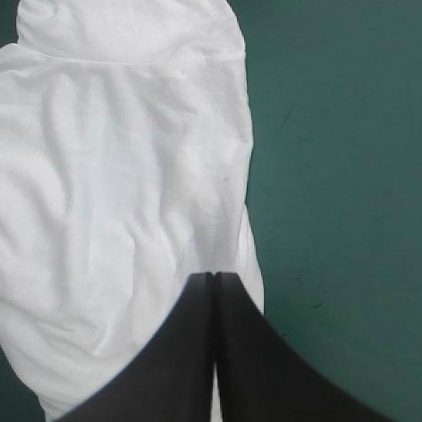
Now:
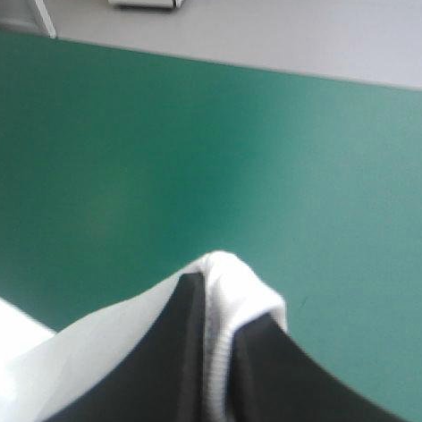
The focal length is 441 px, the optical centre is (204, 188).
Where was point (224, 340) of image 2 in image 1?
moved
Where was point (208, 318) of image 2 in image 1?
moved
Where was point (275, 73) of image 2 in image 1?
out of view
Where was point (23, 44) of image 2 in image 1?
out of view
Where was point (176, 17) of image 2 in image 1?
out of view
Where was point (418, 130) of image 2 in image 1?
out of view
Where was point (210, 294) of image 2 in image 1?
moved
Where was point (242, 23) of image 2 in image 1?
out of view
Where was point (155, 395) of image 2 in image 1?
on the gripper
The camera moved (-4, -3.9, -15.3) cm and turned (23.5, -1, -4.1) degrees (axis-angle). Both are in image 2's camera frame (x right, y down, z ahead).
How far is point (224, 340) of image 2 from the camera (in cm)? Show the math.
Same point in image 1: it moved, so can't triangulate
Depth ~ 9.6 cm
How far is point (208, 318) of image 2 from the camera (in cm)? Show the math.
Same point in image 1: it moved, so can't triangulate
Depth ~ 10.1 cm
